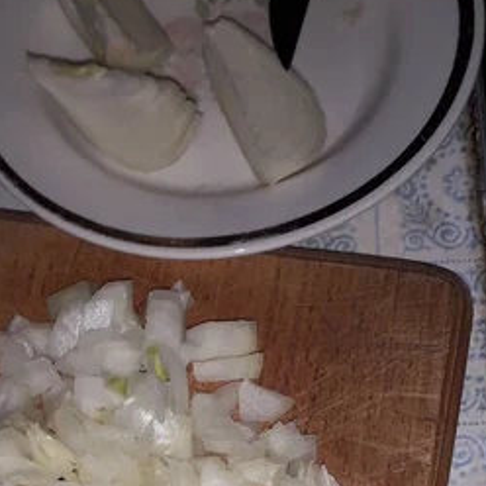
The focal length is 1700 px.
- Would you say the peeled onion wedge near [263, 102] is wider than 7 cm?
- no
